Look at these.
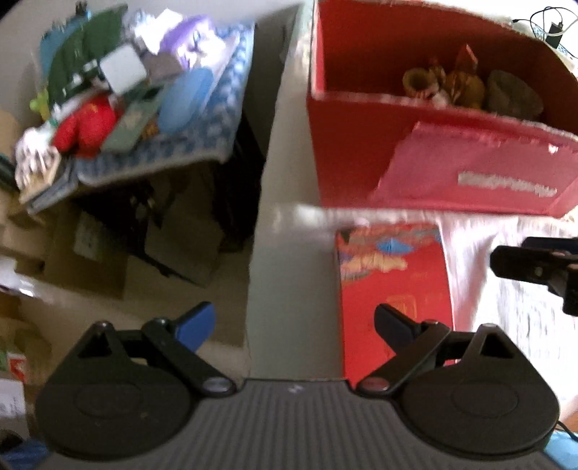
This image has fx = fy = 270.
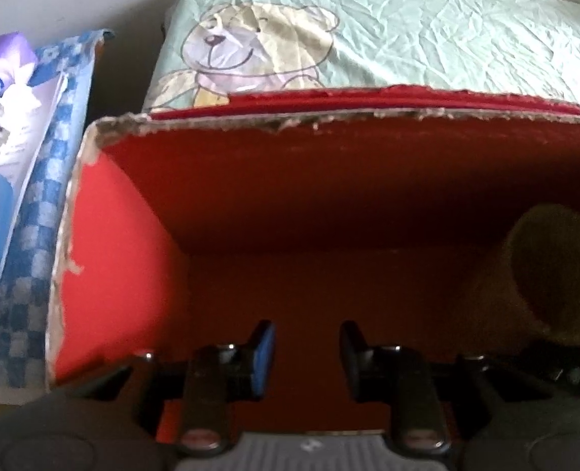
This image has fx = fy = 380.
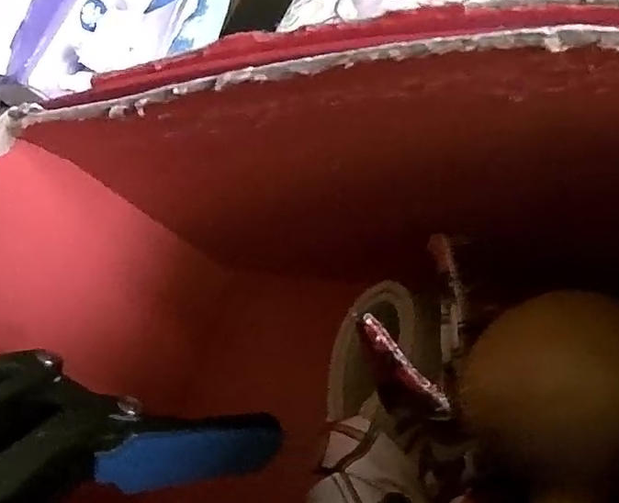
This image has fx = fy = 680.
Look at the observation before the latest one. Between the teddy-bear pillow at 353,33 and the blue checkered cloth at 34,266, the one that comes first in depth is the blue checkered cloth.
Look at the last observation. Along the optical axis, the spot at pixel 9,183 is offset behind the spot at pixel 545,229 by 2.6 centimetres.
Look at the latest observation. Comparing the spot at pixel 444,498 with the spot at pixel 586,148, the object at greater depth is the spot at pixel 444,498.
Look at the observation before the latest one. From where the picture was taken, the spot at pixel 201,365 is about 8.7 centimetres away.
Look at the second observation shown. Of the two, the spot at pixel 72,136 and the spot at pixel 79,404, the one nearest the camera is the spot at pixel 79,404.
